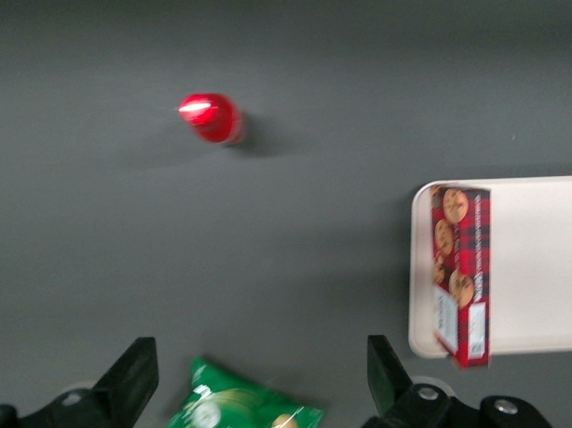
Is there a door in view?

nope

Say the depth of the spot at pixel (264, 151). [m] No need to be exact. Just the number.

0.49

Give me the range from the camera to the tray. [m] No need to be exact. Just the number. Answer "absent" if you can't see it.

0.52

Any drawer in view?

nope

